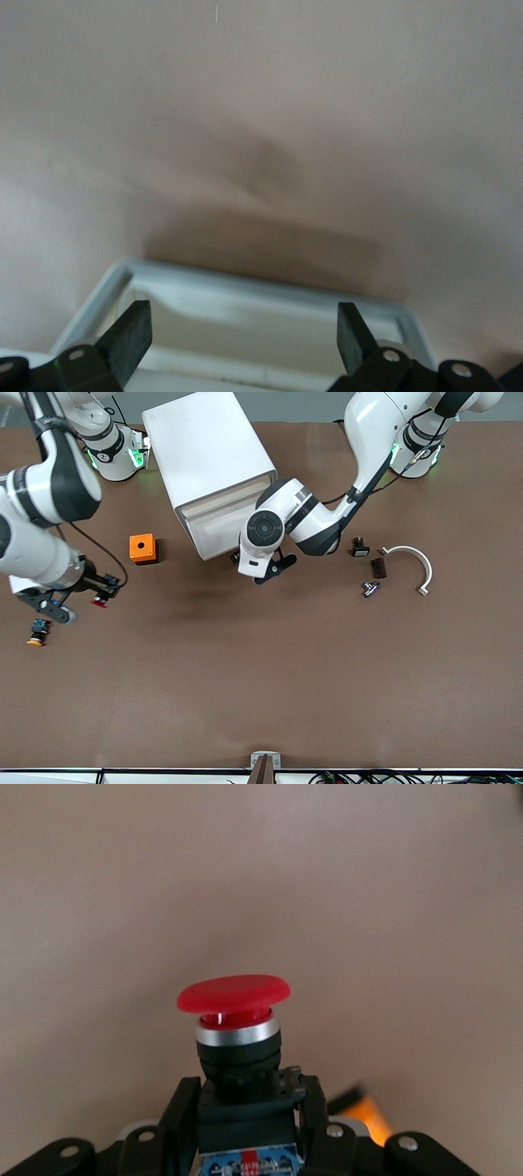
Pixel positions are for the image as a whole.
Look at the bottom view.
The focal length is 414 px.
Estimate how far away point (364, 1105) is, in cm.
40.2
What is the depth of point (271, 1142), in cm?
13.5
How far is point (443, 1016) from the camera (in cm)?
42.0
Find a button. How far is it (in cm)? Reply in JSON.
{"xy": [233, 1007], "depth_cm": 13.3}
